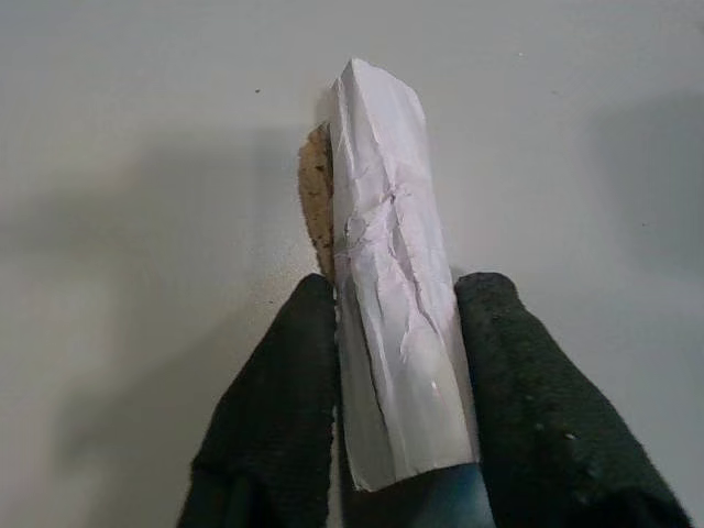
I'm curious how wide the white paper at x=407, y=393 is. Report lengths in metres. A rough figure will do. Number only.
0.02
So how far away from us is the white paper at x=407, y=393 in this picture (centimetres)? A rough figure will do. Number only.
7
